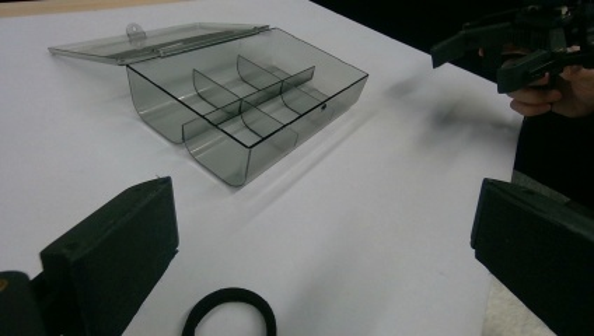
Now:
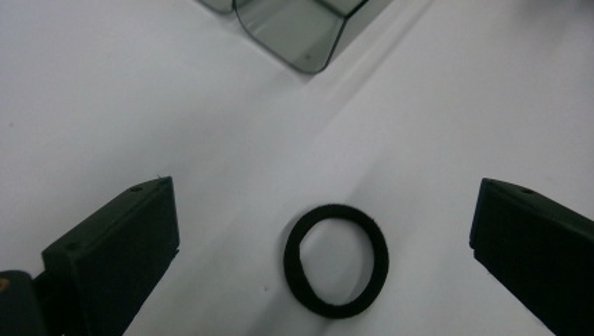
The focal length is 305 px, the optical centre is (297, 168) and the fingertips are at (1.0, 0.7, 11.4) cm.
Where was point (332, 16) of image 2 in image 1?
[242, 147]
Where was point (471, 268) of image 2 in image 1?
out of view
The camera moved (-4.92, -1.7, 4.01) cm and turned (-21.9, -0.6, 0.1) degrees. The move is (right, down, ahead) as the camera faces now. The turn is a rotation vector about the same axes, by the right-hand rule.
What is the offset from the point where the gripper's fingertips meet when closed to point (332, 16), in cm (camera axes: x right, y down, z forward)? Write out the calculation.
Match in image 1: (242, 147)
Lens distortion: small
Without the rotation = (242, 147) rotated by (21.9, 0.6, -0.1) degrees = (239, 21)
Parallax in x = 239 - 332 = -93 px
Pixels from centre = 239 - 297 = -58 px
Depth = (focal length * move right - pixels from centre * move ahead) / parallax = (305 * (-4.92) - (-58) * 4.01) / (-93) = (-1500.6 - (-232.58)) / (-93) = -1268.02 / (-93) = 13.6 cm
Right of the camera = (x - centre x) * depth / focal length = (332 - 297) * 13.6 / 305 = 1.6 cm
Down from the camera = (y - centre y) * depth / focal length = (16 - 168) * 13.6 / 305 = -6.8 cm
From the fingertips = (right, down, depth) - fingertips = (1.6, -6.8, 13.6) - (1.0, 0.7, 11.4) = (0.6, -7.5, 2.2) cm
Is that point where the fingertips would close? no
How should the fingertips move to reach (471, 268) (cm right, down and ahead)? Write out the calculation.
Match in image 1: out of view, so can't triangulate
Depth: about 14.9 cm
Right of the camera = (x - centre x) * depth / focal length = (471 - 297) * 14.9 / 305 = 8.5 cm
Down from the camera = (y - centre y) * depth / focal length = (268 - 168) * 14.9 / 305 = 4.9 cm
From the fingertips = (right, down, depth) - fingertips = (8.5, 4.9, 14.9) - (1.0, 0.7, 11.4) = (7.5, 4.2, 3.5) cm
Is that point where the fingertips would close? no
